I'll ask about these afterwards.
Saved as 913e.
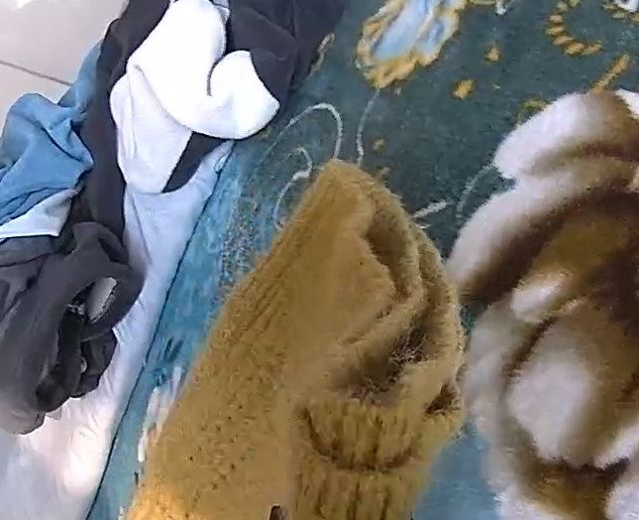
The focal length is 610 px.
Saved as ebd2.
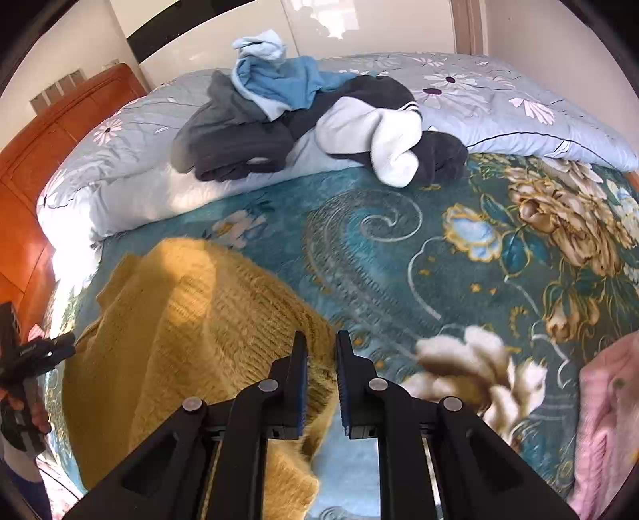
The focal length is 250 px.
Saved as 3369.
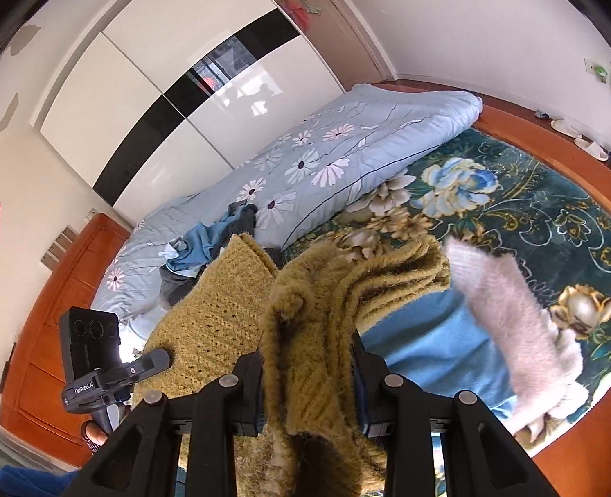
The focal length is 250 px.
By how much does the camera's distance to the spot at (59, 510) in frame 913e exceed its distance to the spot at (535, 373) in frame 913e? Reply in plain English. The spot at (59, 510) in frame 913e is farther by 35.8cm.
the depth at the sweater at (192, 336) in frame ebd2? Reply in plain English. Estimated at 18.3cm.
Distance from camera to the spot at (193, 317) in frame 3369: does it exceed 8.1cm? Yes
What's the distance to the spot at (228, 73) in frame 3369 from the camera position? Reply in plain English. I'd say 138.3cm.
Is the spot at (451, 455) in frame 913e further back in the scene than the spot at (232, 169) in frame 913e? No
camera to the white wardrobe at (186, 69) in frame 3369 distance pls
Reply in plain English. 128.4cm from the camera.
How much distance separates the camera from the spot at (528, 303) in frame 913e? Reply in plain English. Its depth is about 17.9cm.
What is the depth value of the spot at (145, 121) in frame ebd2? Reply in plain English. About 60.6cm.
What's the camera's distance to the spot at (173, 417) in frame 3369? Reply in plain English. It's roughly 5.9cm from the lens.
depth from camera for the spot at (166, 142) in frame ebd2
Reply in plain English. I'd estimate 61.6cm.
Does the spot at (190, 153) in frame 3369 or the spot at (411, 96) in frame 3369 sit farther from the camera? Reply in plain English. The spot at (190, 153) in frame 3369.
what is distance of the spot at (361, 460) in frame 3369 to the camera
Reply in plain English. Roughly 6.5cm from the viewpoint.
